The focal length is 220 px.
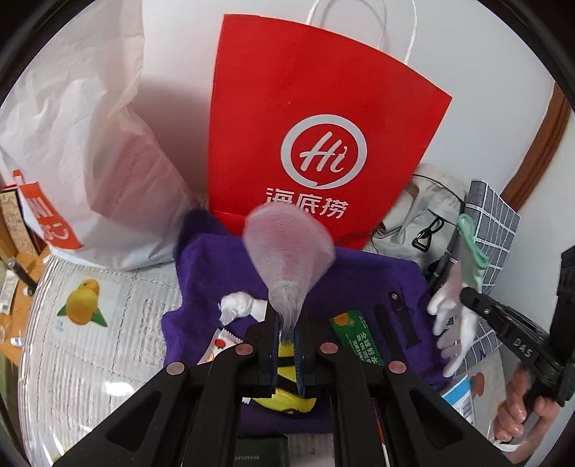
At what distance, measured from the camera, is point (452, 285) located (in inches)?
7.66

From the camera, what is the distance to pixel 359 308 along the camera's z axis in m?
0.281

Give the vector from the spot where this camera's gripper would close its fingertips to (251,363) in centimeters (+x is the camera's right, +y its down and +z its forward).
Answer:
(-1.1, 0.6, -5.9)

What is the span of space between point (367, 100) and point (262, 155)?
0.114 m

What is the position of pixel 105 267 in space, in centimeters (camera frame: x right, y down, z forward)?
(-21.4, 2.1, 20.0)

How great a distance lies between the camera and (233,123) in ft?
0.562

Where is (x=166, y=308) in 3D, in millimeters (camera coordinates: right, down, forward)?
(-135, 68, 222)

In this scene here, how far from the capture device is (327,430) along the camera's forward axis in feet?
0.518

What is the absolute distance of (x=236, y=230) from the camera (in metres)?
0.280

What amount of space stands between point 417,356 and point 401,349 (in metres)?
0.034

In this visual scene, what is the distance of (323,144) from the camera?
189 mm

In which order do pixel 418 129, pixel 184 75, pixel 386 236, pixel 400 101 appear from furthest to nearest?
pixel 386 236 → pixel 184 75 → pixel 418 129 → pixel 400 101

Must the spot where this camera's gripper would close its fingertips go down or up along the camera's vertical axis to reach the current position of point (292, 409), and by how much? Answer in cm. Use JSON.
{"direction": "down", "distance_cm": 11.2}

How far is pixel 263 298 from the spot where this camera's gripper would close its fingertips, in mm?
124

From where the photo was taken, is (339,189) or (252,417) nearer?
(252,417)

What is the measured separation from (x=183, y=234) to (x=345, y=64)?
24.5 centimetres

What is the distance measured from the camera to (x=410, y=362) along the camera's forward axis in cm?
24.4

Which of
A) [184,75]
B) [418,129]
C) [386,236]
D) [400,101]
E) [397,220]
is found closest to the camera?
[400,101]

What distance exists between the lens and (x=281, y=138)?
18.5 centimetres

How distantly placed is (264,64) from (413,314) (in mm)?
362

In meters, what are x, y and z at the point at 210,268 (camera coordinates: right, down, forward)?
(-0.083, 0.021, 0.237)

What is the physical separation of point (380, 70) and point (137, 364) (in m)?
0.366

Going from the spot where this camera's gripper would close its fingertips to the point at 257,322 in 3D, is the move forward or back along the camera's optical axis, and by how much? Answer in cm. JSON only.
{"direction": "forward", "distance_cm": 10.5}

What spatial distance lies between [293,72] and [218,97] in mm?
67

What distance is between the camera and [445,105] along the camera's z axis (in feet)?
0.471

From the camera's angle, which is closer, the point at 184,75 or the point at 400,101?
the point at 400,101

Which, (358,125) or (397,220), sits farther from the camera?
(397,220)
